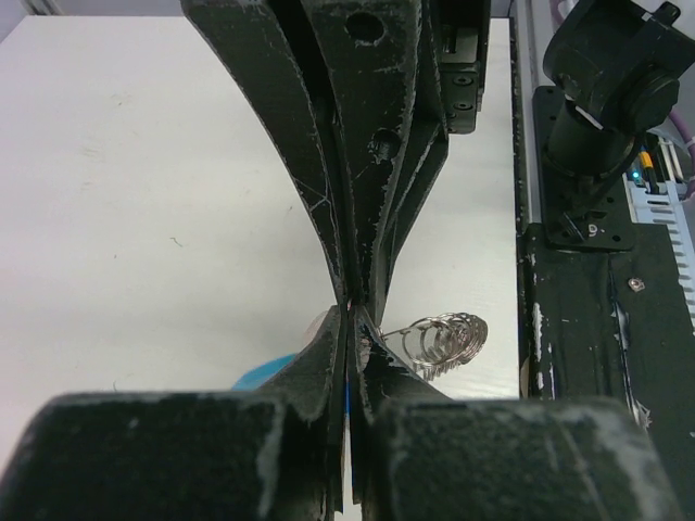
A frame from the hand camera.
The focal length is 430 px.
Which would the camera see as farther away: the spot at pixel [493, 388] or the spot at pixel [151, 131]?
(1) the spot at pixel [151, 131] (2) the spot at pixel [493, 388]
Answer:
(1)
Taking depth into account, what's the distance between the spot at pixel [660, 282] and the spot at pixel [662, 112]?
(1) 23.1 centimetres (2) 12.8 centimetres (3) 75.2 centimetres (4) 41.7 centimetres
Answer:
(2)
Of the spot at pixel [654, 62] and the spot at pixel [333, 399], which has the smaller depth?
(1) the spot at pixel [333, 399] (2) the spot at pixel [654, 62]
Answer:
(1)
From the camera, how far is the spot at pixel [468, 337]?
(1) 122.1 centimetres (2) 62.1 centimetres (3) 31.6 centimetres (4) 16.1 centimetres
Answer:
(3)
